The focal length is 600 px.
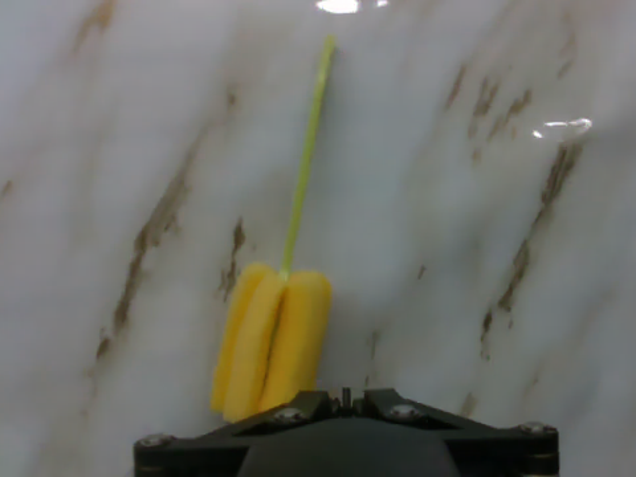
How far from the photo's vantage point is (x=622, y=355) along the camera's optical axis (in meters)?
0.32

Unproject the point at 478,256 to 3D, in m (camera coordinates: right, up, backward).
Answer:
(0.088, -0.010, -0.324)

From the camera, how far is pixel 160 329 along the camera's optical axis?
0.33 metres

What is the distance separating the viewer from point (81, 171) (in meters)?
0.33

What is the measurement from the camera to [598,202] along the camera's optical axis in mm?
323

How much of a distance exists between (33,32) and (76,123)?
0.05 metres

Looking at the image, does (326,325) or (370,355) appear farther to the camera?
(370,355)

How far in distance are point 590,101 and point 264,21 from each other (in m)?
0.19

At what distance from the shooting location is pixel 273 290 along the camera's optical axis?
0.29 m

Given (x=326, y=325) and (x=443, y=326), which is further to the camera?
(x=443, y=326)

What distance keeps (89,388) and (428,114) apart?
0.23 m

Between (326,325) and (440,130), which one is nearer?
(326,325)

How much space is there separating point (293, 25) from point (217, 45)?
4.3 cm

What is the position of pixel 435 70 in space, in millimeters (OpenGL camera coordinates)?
(65, 93, -328)

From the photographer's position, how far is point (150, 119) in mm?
329

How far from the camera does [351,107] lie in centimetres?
32.8

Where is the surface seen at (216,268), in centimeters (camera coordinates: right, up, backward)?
(-5.4, -1.6, -32.6)

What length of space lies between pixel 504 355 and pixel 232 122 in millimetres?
195

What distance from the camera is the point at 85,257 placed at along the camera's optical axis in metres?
0.33

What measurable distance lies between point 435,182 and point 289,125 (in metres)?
0.09

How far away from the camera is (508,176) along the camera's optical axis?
325mm
